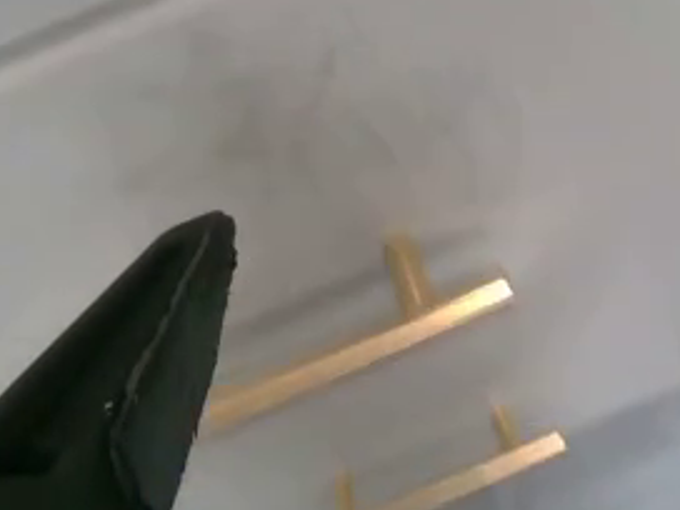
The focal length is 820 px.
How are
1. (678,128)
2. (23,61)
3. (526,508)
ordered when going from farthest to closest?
(526,508), (678,128), (23,61)

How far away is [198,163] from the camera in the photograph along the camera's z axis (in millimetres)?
237

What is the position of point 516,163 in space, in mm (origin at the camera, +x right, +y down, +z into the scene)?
(60, -32, 276)

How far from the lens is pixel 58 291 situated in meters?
0.27

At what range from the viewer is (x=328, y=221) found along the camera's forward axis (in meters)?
0.28

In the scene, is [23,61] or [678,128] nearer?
[23,61]

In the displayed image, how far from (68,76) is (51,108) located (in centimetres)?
1.1

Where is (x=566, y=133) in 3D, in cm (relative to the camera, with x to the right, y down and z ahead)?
(7.7, -4.2, 27.1)

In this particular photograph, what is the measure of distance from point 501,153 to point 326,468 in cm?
25.6

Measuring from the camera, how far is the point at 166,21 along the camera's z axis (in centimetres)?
19.7

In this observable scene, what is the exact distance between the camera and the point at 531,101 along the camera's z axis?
253mm

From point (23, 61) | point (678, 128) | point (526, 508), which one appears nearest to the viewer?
point (23, 61)

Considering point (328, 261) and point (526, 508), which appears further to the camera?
point (526, 508)

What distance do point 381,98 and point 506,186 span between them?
71 millimetres

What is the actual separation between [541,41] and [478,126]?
1.36 inches

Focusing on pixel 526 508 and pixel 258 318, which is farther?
pixel 526 508

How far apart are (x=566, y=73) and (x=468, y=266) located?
0.10 meters

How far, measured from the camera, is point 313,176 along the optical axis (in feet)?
0.83

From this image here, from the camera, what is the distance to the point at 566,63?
24.4 cm

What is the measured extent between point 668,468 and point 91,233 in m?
0.53

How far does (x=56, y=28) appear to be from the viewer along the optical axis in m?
0.19

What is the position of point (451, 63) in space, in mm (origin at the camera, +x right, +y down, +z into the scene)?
(32, -55, 232)

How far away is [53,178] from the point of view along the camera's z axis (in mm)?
227
